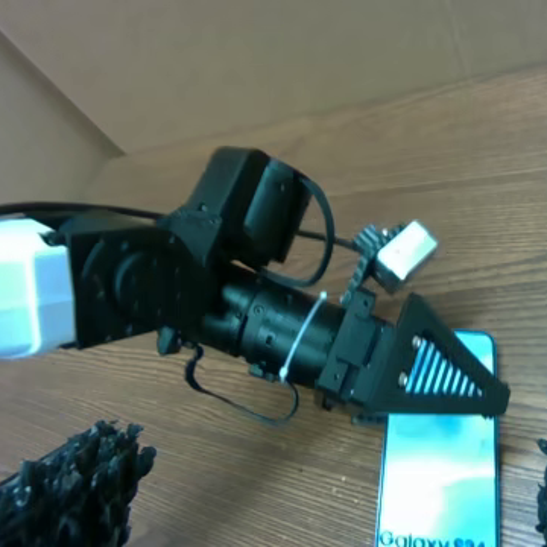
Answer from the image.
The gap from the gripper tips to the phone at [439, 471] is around 0.242 metres.
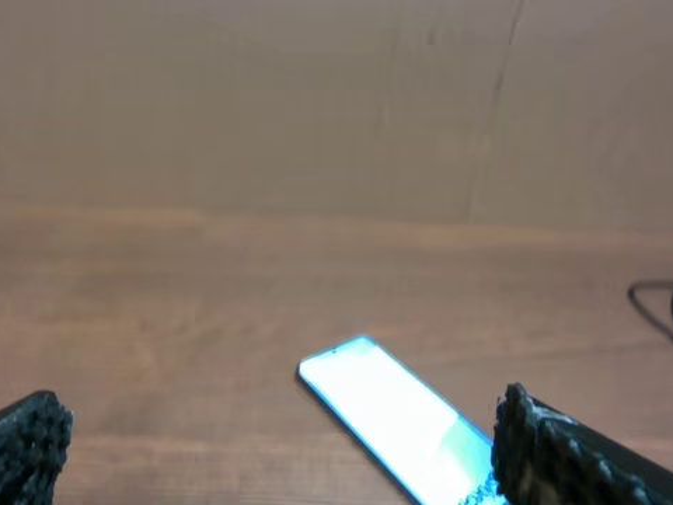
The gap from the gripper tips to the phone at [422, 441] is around 0.242 metres.
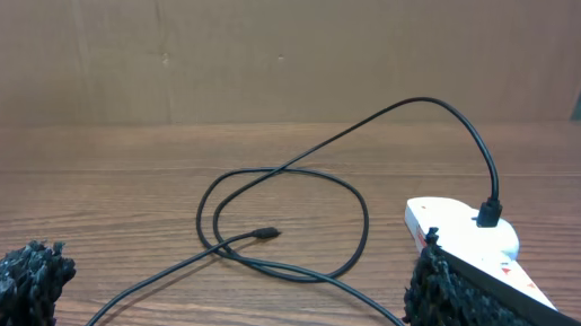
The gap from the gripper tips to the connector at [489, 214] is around 0.272 metres.
